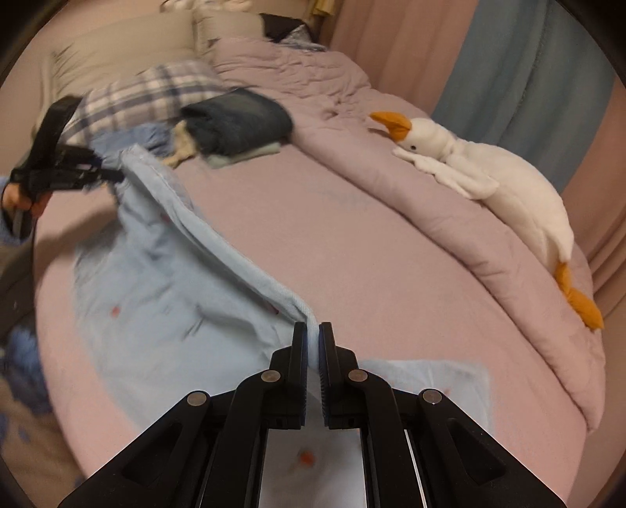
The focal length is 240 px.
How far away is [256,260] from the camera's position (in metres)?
0.338

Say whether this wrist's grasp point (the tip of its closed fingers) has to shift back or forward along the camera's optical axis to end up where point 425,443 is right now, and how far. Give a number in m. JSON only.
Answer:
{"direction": "back", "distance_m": 0.079}

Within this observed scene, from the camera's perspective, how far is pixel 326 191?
0.481 meters

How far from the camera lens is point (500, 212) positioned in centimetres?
43.6

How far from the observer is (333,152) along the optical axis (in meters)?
0.486

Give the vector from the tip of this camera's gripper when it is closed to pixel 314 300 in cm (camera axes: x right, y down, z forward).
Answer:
(0.1, 0.6, 18.8)

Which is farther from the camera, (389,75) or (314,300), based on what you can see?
(389,75)

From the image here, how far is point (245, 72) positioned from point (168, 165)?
0.488m

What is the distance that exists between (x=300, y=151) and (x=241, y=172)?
0.607 ft

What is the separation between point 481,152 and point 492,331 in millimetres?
496

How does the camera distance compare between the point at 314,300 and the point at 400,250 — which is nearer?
the point at 314,300

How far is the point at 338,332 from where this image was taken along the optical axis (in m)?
0.294

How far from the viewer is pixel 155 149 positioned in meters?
0.389

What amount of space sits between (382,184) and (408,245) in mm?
134

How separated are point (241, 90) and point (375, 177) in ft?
1.441

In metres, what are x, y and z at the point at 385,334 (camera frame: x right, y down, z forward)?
(0.096, 0.088, 0.305)

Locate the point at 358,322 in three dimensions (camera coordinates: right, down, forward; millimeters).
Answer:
(59, 72, 308)

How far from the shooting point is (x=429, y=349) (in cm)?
30.0

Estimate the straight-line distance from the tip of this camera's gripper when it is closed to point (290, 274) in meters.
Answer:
0.211

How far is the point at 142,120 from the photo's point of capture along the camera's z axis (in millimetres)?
416

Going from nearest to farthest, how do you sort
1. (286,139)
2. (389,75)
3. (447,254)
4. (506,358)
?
(506,358), (447,254), (286,139), (389,75)

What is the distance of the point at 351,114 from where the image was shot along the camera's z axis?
70.2 cm

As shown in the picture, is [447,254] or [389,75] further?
[389,75]

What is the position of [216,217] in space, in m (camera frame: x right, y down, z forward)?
(-0.160, -0.085, 0.377)

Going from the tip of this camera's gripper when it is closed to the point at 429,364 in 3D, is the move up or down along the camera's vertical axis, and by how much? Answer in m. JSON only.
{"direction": "down", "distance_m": 0.095}

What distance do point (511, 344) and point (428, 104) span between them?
3.650ft

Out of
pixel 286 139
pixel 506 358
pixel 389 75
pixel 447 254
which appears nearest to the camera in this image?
pixel 506 358
